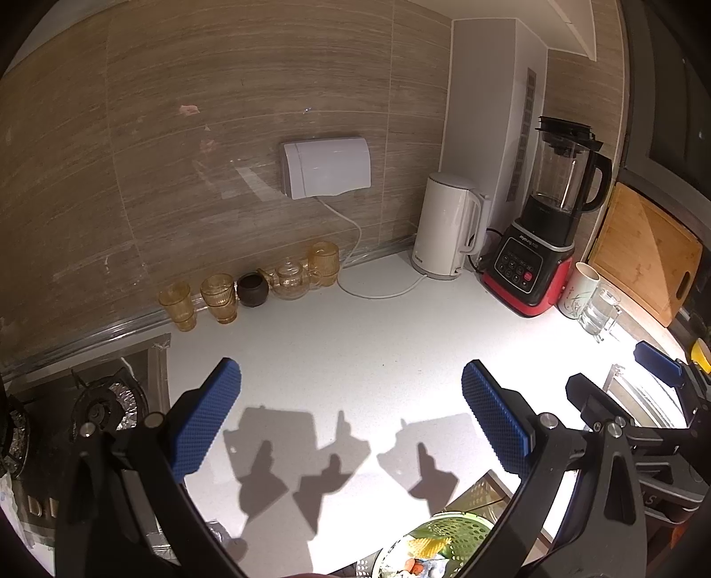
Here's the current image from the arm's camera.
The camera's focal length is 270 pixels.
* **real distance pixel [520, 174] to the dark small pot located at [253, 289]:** 75 centimetres
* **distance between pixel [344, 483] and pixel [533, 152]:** 88 centimetres
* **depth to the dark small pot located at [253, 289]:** 56 centimetres
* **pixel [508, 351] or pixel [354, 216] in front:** pixel [508, 351]
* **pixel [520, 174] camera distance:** 60 centimetres
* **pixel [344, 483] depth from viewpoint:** 30 centimetres
